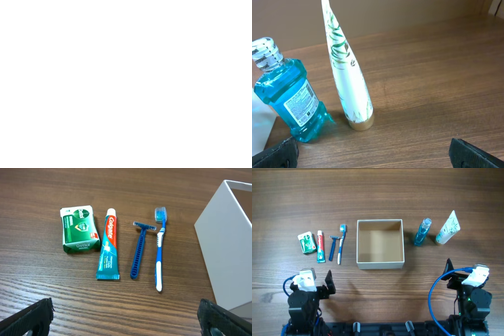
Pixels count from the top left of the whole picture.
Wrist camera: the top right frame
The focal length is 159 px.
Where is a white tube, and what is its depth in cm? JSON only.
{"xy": [345, 73], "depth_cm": 20.6}
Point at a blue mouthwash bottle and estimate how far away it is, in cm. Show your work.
Position in the image: (289, 92)
Endpoints: (258, 39), (312, 140)
Size in the image = sqrt((312 - 258)^2 + (140 - 39)^2) = 115 px
Physical size: about 17.5 cm
Distance from the camera = focal length * physical size / size in the image = 159 * 17.5 / 115 = 24.2 cm
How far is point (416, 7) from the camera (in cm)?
56.6
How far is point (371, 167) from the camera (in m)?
0.232
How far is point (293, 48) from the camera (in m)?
0.586
